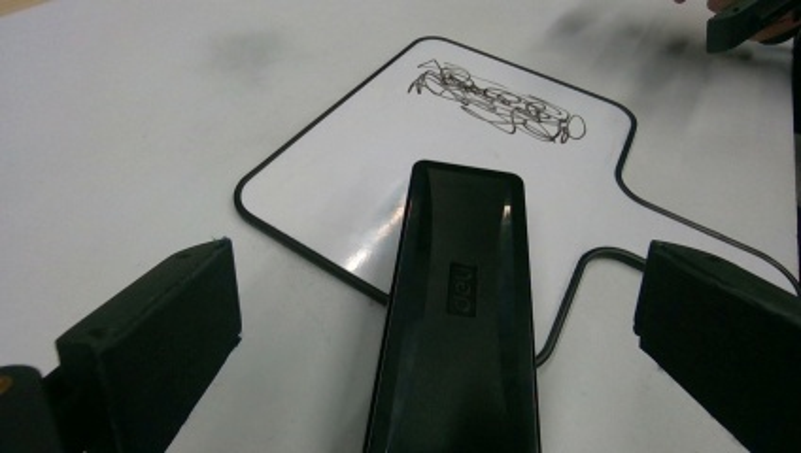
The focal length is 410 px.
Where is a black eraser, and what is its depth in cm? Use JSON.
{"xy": [458, 302], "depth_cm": 14.0}
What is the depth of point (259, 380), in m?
0.15
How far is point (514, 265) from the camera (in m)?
0.15
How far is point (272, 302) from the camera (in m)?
0.17
